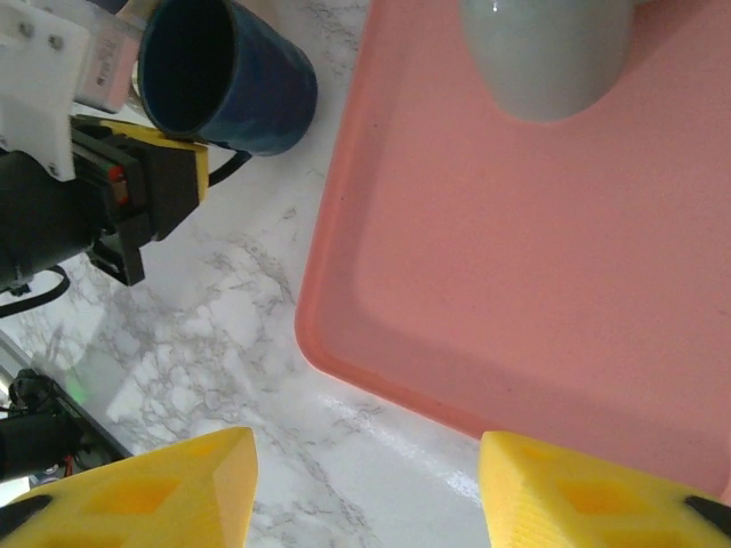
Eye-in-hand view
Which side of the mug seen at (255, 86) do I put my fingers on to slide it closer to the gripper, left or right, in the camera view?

Left

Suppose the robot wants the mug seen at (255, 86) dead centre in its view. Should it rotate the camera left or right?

Left

